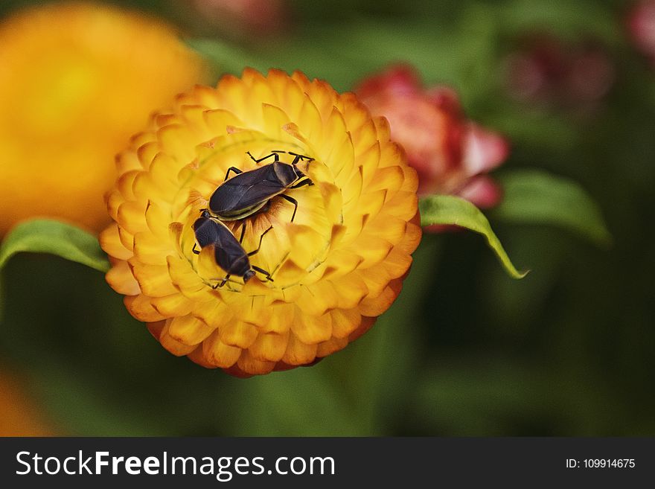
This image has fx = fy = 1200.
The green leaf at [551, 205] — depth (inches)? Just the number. 6.6
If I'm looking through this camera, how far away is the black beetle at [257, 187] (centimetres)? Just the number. 14.9
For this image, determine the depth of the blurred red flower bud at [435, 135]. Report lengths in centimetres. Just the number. 16.3
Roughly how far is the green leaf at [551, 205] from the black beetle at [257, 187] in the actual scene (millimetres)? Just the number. 44
